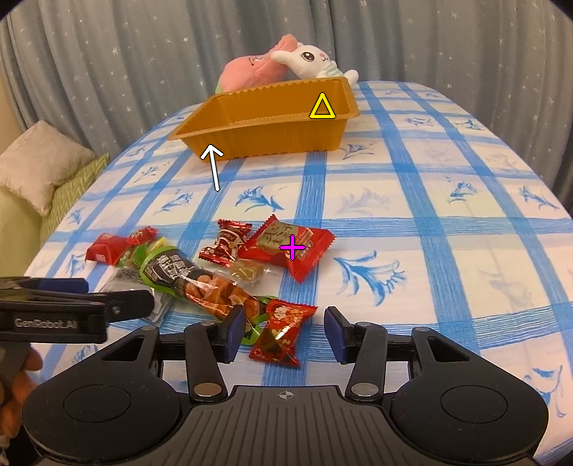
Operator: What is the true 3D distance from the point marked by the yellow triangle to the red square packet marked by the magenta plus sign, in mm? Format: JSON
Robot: {"result_mm": 369}
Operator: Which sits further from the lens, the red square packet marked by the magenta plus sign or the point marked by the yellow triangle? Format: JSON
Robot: {"result": "point marked by the yellow triangle"}
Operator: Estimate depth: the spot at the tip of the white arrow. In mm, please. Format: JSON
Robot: {"result_mm": 360}
